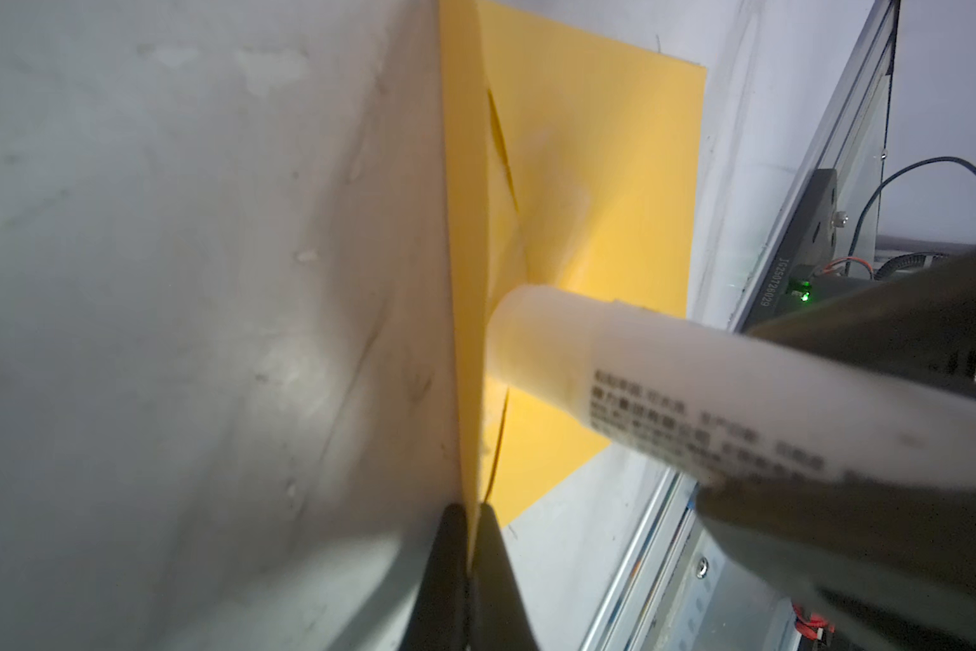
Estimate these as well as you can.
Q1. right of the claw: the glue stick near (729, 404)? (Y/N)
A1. Y.

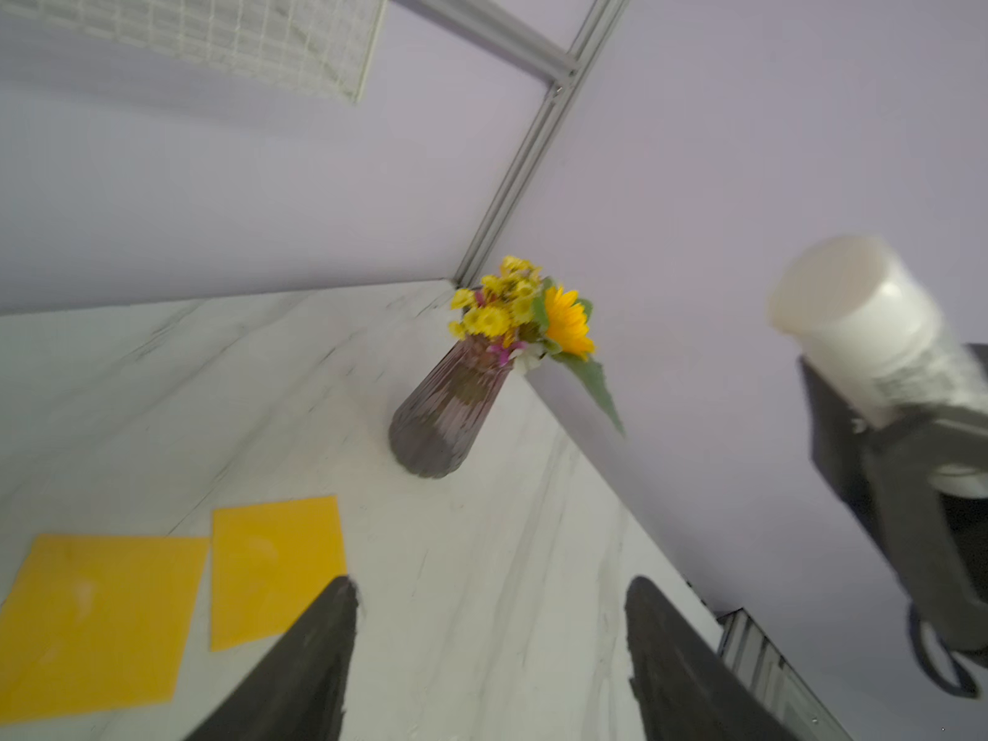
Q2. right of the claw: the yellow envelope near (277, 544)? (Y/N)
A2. N.

